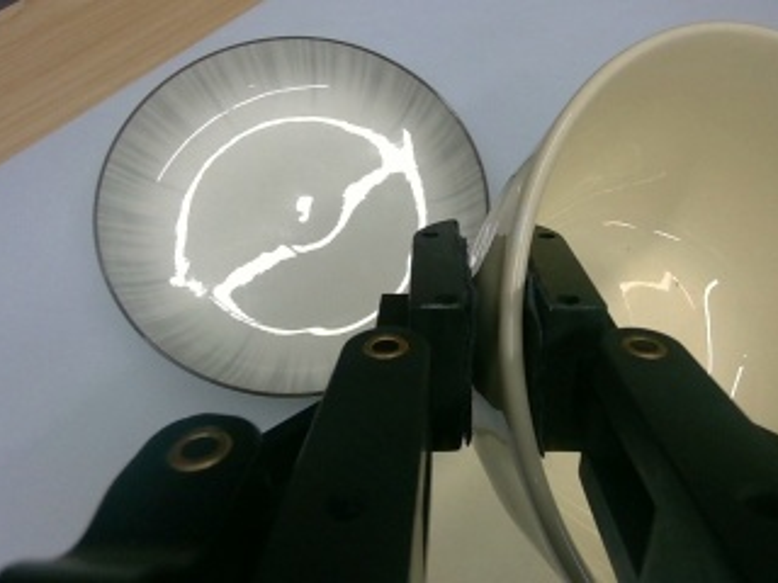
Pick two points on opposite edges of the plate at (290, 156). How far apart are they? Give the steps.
Real span ~ 17.9 cm
Opposite edges: (144, 336), (405, 68)
Span in the image = sqrt((405 - 144)**2 + (336 - 68)**2) = 374 px
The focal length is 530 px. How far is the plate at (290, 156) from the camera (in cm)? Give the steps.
Distance = focal length * real span / span in the image = 530 * 17.9 / 374 = 25.4 cm
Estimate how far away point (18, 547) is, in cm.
22.7
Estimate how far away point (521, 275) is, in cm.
8.8
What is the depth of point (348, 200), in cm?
27.6
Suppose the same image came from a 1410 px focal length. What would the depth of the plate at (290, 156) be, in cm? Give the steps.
Distance = focal length * real span / span in the image = 1410 * 17.9 / 374 = 67.5 cm
